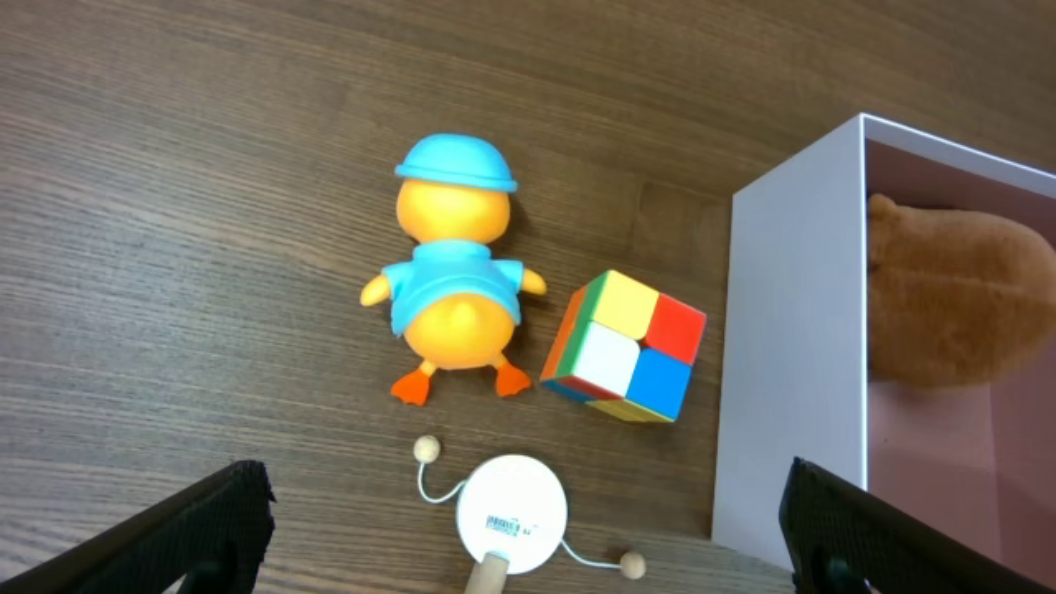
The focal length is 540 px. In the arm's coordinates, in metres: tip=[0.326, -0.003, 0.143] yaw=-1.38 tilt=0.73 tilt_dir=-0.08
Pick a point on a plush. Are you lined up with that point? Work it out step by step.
Plush: pixel (962, 264)
Spot straight below the gripper: (445, 450)
Gap right in the image ≈ 0.234 m
Gap up in the image ≈ 0.087 m
Image right, in the arm's axes = (cos(yaw), sin(yaw)) = (cos(-1.38), sin(-1.38)) = (0.190, -0.982)
Image up, in the arm's axes = (-sin(yaw), cos(yaw)) = (0.982, 0.190)
Move = gap right × image right + gap up × image up = 0.234 × (0.190, -0.982) + 0.087 × (0.982, 0.190) = (0.130, -0.213) m
New position = tip + move = (0.326, -0.003) + (0.130, -0.213) = (0.456, -0.216) m
Length of the move = √(0.130² + (-0.213)²) = 0.250 m
Lined up (within 0.02 m)? 0.250 ≥ 0.02, so no
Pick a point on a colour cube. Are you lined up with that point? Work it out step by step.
Colour cube: pixel (621, 357)
Spot straight below the gripper: (445, 450)
Gap right in the image ≈ 0.066 m
Gap up in the image ≈ 0.039 m
Image right, in the arm's axes = (cos(yaw), sin(yaw)) = (cos(-1.38), sin(-1.38)) = (0.190, -0.982)
Image up, in the arm's axes = (-sin(yaw), cos(yaw)) = (0.982, 0.190)
Move = gap right × image right + gap up × image up = 0.066 × (0.190, -0.982) + 0.039 × (0.982, 0.190) = (0.051, -0.057) m
New position = tip + move = (0.326, -0.003) + (0.051, -0.057) = (0.377, -0.060) m
Length of the move = √(0.051² + (-0.057)²) = 0.076 m
Lined up (within 0.02 m)? 0.076 ≥ 0.02, so no
